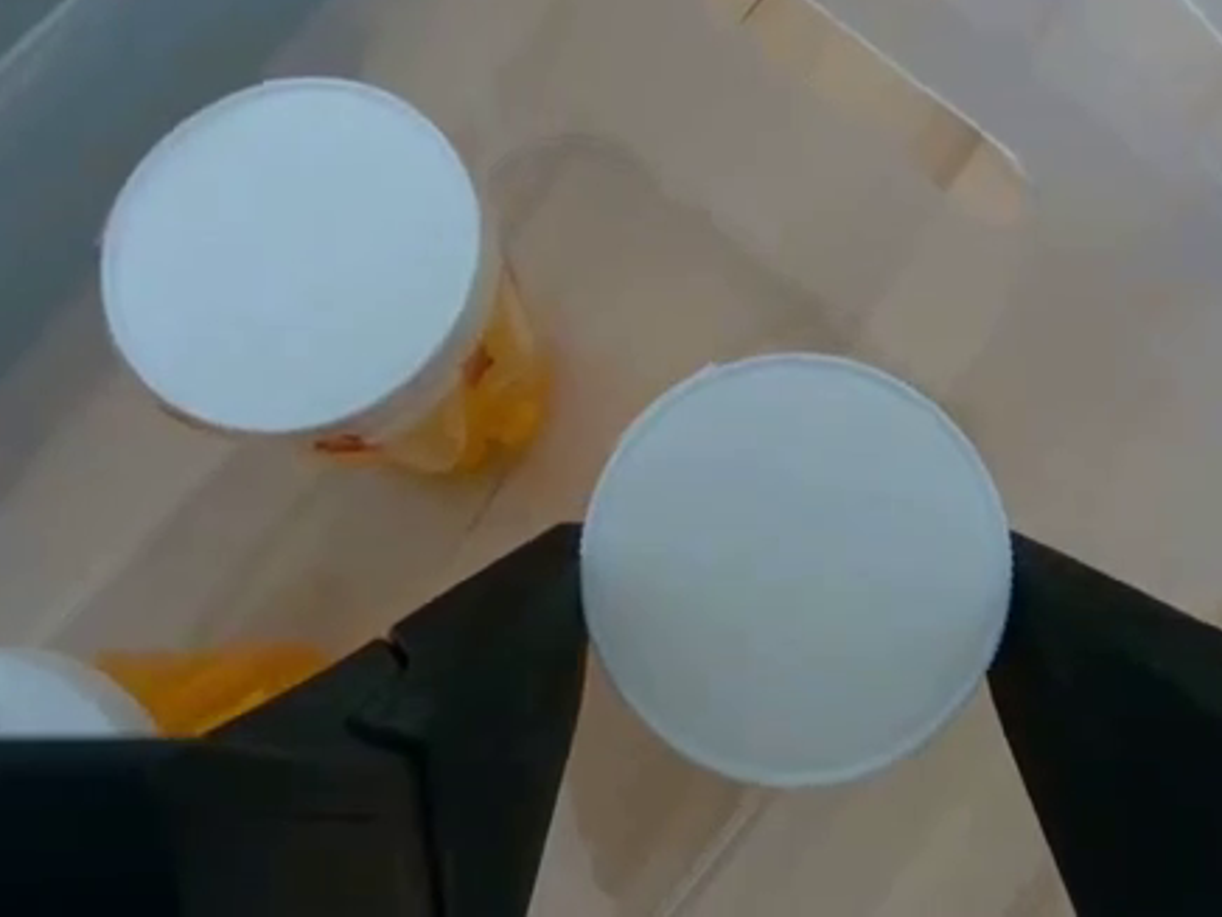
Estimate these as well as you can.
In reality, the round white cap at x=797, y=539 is 42 mm wide.
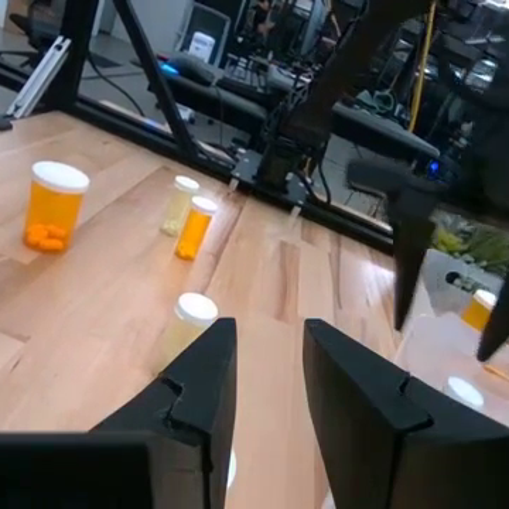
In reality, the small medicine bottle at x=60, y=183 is 39 mm wide.
